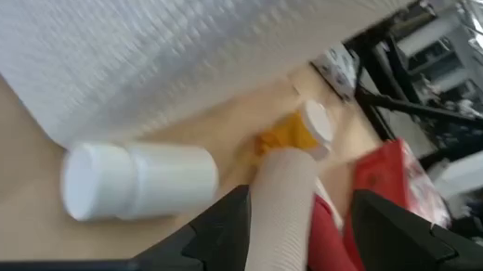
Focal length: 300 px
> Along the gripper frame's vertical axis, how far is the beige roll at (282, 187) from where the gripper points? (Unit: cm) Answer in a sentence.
The up/down offset of the beige roll at (282, 187) from the tool axis, in gripper coordinates, is 6 centimeters down.
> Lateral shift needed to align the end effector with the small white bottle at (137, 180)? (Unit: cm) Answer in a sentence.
The left/right displacement of the small white bottle at (137, 180) relative to the tool tip is 8 centimeters to the left.
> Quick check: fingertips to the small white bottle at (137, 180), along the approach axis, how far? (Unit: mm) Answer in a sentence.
Along the tool axis, the small white bottle at (137, 180) sits beyond the tool tip by 48 millimeters.
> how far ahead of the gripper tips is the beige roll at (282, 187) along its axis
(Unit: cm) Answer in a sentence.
Measured along the approach axis, the fingertips are short of the beige roll at (282, 187) by 13 centimeters.
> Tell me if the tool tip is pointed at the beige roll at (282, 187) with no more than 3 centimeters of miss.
No.
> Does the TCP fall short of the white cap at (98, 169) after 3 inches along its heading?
No.
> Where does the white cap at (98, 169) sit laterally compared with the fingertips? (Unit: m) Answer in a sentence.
The horizontal offset in the image from the tool tip to the white cap at (98, 169) is 0.10 meters to the left.
